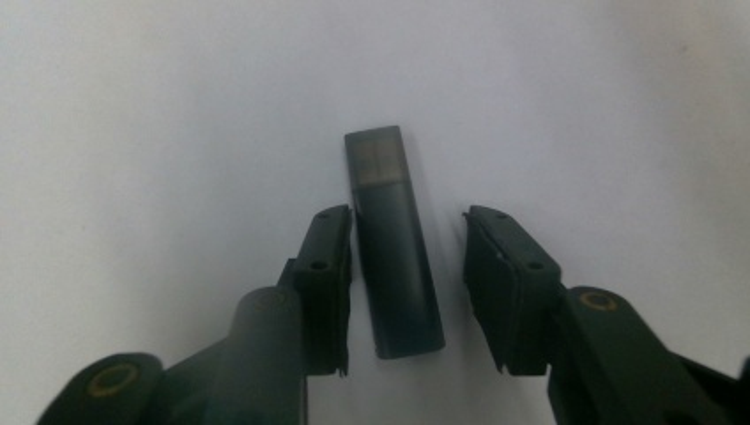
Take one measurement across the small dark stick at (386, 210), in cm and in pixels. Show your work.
Physical span: about 6.1 cm
Edge pixels: (373, 130), (411, 354)
Span in the image = sqrt((411 - 373)^2 + (354 - 130)^2) = 227 px
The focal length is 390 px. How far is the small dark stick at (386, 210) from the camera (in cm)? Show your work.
Distance = focal length * physical span / span in the image = 390 * 6.1 / 227 = 10.5 cm
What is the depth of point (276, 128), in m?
0.115
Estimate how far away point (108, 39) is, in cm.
11.9
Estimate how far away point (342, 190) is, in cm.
11.3
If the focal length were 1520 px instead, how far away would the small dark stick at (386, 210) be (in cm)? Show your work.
Distance = focal length * physical span / span in the image = 1520 * 6.1 / 227 = 40.8 cm
